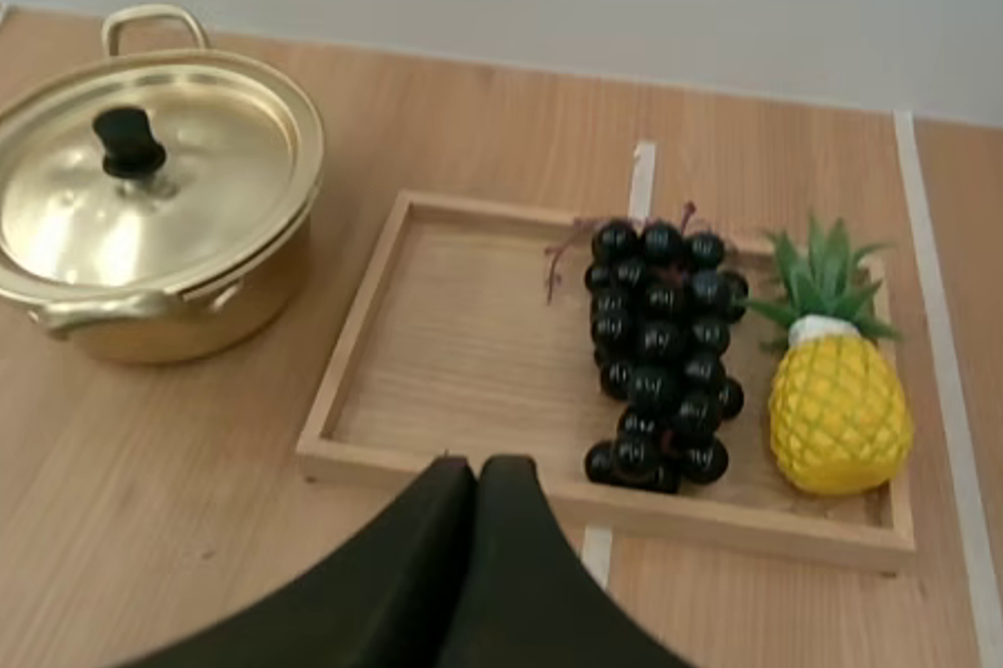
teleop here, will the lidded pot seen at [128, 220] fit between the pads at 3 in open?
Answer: No
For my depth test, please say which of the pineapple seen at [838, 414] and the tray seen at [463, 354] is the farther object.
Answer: The tray
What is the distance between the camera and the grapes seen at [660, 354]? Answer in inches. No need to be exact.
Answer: 15 in
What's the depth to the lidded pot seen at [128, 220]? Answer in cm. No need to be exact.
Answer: 38 cm
